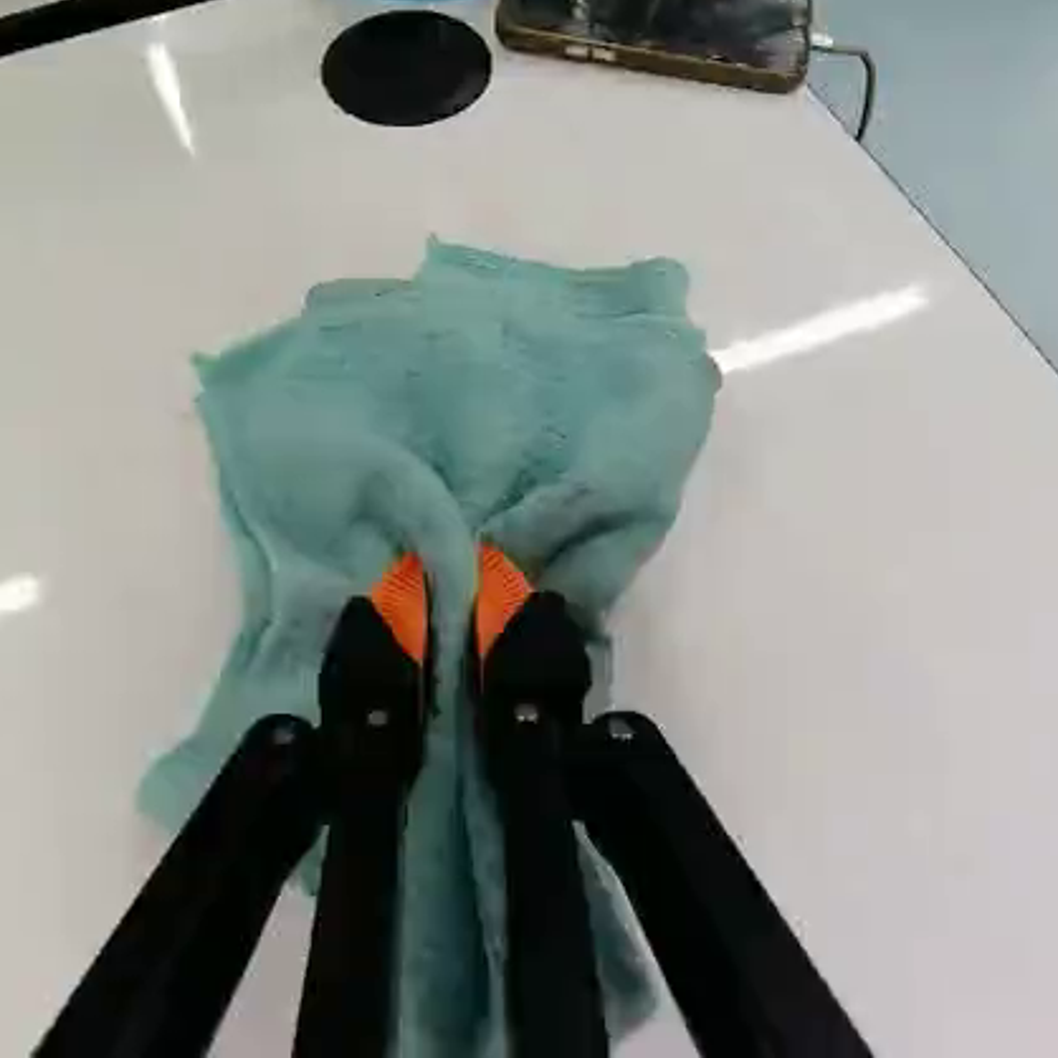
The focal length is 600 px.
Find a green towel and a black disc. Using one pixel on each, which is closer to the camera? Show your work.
Green towel: at (492, 398), depth ≈ 17.5 cm
Black disc: at (403, 69), depth ≈ 31.6 cm
Compare the depths: 17.5 < 31.6
Closer: green towel
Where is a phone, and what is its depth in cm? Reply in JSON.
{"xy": [689, 21], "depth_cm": 31.5}
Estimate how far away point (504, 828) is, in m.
0.109
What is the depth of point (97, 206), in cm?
28.5
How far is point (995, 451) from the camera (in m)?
0.234
